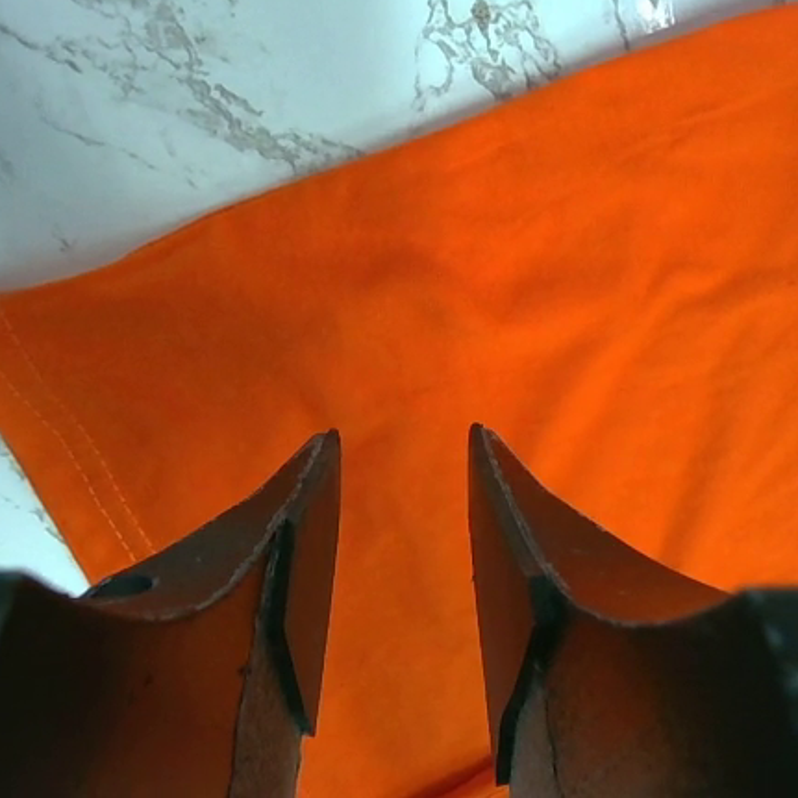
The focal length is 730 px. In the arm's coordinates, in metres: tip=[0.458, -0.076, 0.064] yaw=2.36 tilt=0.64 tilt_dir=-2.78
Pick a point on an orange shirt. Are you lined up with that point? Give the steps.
Orange shirt: at (691, 269)
Spot straight below the gripper: (349, 376)
Gap right in the image ≈ 0.106 m
Gap up in the image ≈ 0.022 m
Image right, in the arm's axes = (cos(yaw), sin(yaw)) = (cos(2.36), sin(2.36)) = (-0.710, 0.704)
Image up, in the arm's axes = (-sin(yaw), cos(yaw)) = (-0.704, -0.710)
Move = gap right × image right + gap up × image up = 0.106 × (-0.710, 0.704) + 0.022 × (-0.704, -0.710) = (-0.091, 0.059) m
Target = tip + move = (0.458, -0.076) + (-0.091, 0.059) = (0.367, -0.017) m
Distance to move = √((-0.091)² + 0.059²) = 0.108 m
Lined up (within 0.02 m)? 0.108 ≥ 0.02, so no
